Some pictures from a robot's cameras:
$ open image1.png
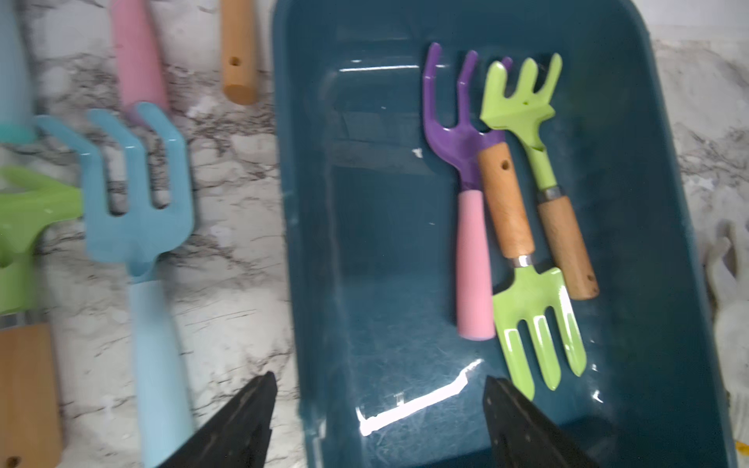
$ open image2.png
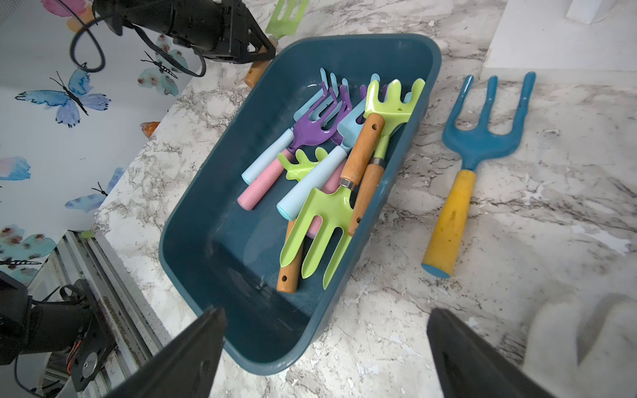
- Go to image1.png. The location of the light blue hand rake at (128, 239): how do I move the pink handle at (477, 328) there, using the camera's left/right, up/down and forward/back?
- left: 23.3 cm / up: 5.9 cm / back: 1.3 cm
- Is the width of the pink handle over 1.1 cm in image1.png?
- yep
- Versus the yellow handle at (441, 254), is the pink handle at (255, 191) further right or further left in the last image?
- left
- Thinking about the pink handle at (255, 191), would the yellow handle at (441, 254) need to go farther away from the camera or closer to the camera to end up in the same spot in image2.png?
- farther
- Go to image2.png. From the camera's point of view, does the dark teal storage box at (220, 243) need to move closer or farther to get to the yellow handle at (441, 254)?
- closer
